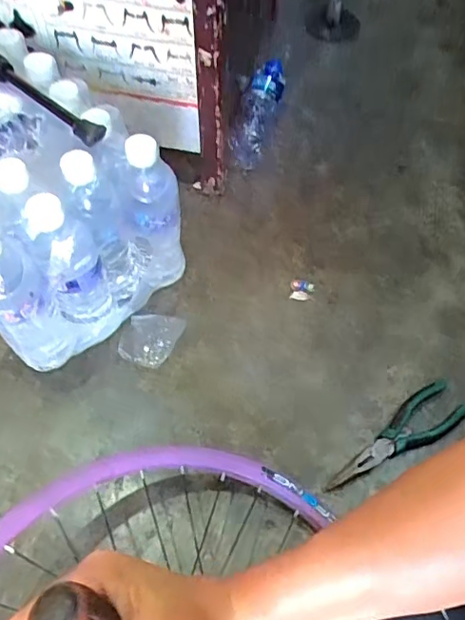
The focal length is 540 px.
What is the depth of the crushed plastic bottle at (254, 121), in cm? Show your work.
Opposite edges: (269, 59), (246, 170)
Real span ~ 17.9 cm
Apparent span = sqrt((269 - 246)**2 + (170 - 59)**2) = 113 px
Depth = focal length * real span / apparent span = 540 * 17.9 / 113 = 85.5 cm
